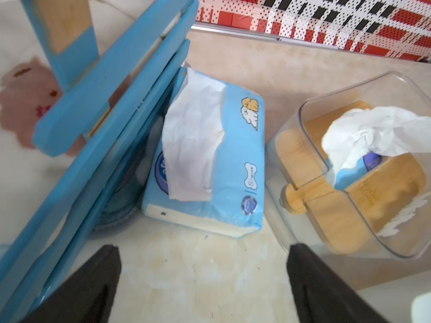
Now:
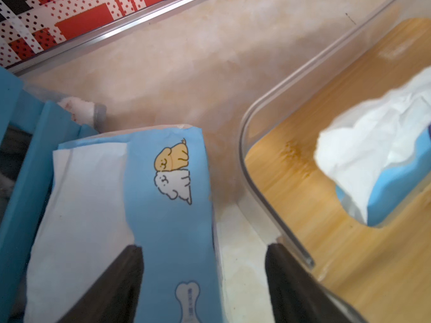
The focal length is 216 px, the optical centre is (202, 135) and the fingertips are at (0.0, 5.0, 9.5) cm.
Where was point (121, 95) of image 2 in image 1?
[196, 66]
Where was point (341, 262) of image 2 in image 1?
[320, 202]
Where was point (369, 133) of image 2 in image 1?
[344, 141]
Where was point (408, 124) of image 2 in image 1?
[356, 149]
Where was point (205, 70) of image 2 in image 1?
[253, 79]
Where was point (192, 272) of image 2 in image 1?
[254, 160]
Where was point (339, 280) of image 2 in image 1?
[318, 209]
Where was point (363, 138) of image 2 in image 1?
[342, 141]
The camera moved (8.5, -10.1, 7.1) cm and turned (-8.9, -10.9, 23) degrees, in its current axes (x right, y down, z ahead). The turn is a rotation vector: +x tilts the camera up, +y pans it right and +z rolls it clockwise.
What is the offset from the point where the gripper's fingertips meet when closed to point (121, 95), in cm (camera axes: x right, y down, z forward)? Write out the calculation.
Same point in image 1: (196, 66)
Lens distortion: small
With the camera's turn undone = (196, 66) rotated by (8.9, 10.9, -23) degrees = (202, 28)
Parallax in x = 202 - 121 = 81 px
Pixels from centre = 202 - 202 = 0 px
Depth = (focal length · move right - pixels from centre · move ahead) / parallax = (216 · 8.5 - 0 · 7.1) / 81 = (1836 - 0) / 81 = 1836 / 81 = 22.7 cm
Right of the camera ≈ -8.5 cm
Down from the camera ≈ -4.0 cm
Offset = (right, down, depth) - fingertips = (-8.5, -4.0, 22.7) - (0.0, 5.0, 9.5) = (-8.5, -9.0, 13.2) cm
Between the fingers? no
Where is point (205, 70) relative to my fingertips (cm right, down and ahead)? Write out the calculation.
Same point in image 1: (253, 79)
Lens distortion: small
With the camera's turn undone = (253, 79) rotated by (8.9, 10.9, -23) degrees = (266, 11)
Parallax in x = 266 - 205 = 61 px
Pixels from centre = 266 - 202 = 64 px
Depth = (focal length · move right - pixels from centre · move ahead) / parallax = (216 · 8.5 - 64 · 7.1) / 61 = (1836 - 454.4) / 61 = 1381.6 / 61 = 22.6 cm
Right of the camera ≈ 0.4 cm
Down from the camera ≈ -6.3 cm
Offset = (right, down, depth) - fingertips = (0.4, -6.3, 22.6) - (0.0, 5.0, 9.5) = (0.4, -11.3, 13.1) cm
Between the fingers? no
